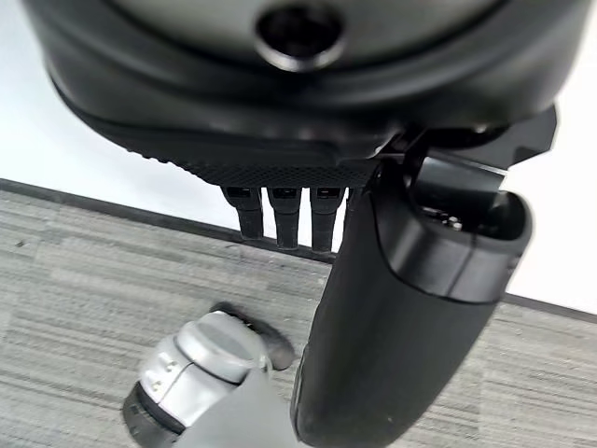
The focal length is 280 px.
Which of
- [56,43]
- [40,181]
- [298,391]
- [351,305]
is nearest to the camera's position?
[56,43]

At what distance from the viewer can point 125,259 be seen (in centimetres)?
54.2

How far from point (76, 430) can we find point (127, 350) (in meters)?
0.157

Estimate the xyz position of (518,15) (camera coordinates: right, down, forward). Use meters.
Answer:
(0.028, -0.030, 0.039)

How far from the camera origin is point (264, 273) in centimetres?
55.8

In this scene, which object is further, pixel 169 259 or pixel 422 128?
pixel 169 259

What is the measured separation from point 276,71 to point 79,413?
0.699 metres

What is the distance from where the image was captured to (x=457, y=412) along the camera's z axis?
563 mm

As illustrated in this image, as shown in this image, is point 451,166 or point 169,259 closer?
point 451,166

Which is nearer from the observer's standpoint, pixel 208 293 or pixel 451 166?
pixel 451 166

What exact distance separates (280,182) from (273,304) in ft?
1.585

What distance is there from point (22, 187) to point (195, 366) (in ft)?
1.888

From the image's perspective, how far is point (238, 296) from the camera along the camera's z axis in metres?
0.549

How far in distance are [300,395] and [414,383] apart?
0.136ft

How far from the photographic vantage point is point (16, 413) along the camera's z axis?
0.491 metres

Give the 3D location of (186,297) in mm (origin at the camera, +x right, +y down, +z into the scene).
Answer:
(-241, 118, 541)

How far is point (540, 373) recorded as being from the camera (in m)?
0.587

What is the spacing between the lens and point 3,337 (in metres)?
0.508

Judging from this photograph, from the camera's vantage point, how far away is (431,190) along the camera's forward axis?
57 millimetres

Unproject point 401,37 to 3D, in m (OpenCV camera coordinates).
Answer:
(0.013, -0.030, 0.043)

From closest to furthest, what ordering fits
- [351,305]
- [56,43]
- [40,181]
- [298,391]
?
[56,43] < [351,305] < [298,391] < [40,181]

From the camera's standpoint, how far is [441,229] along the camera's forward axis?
0.170ft

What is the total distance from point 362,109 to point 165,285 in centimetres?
58.2
